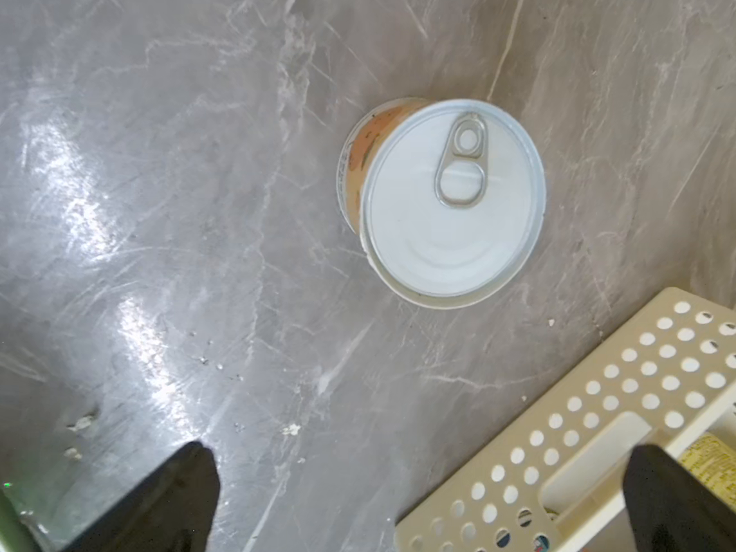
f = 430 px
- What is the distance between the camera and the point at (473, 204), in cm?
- Maybe 16 centimetres.
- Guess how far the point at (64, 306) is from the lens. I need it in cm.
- Around 20 centimetres.
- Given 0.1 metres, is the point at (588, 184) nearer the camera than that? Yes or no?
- No
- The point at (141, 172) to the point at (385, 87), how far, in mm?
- They're about 112 millimetres apart.
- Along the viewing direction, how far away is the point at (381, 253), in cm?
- It's roughly 16 centimetres from the lens.
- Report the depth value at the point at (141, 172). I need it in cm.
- Roughly 19 centimetres.
